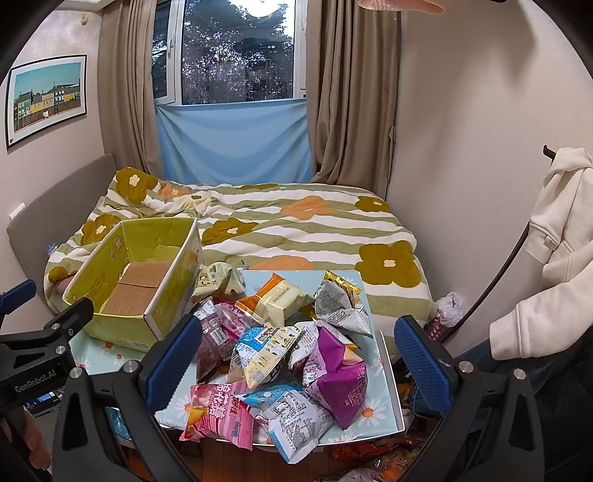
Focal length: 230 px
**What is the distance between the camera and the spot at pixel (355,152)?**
Roughly 141.3 centimeters.

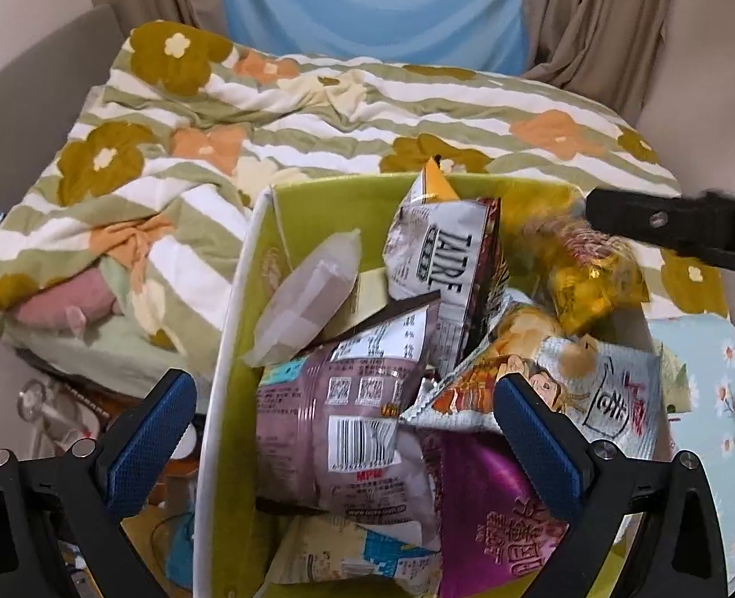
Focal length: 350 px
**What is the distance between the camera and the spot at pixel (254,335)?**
Roughly 20.2 centimeters.

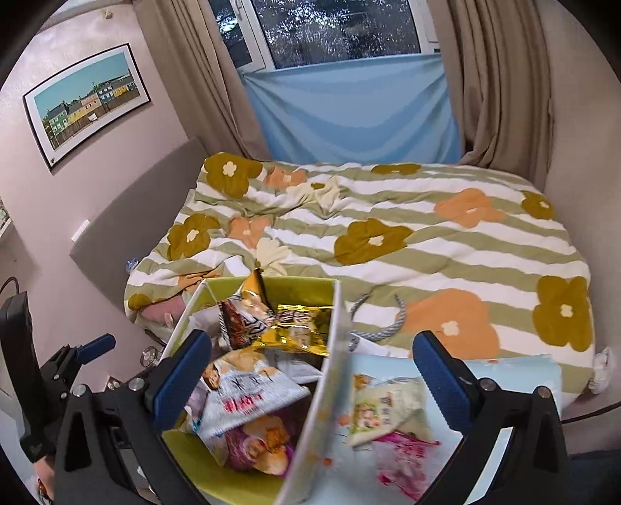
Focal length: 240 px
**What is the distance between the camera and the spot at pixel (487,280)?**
Roughly 55.5 centimeters.

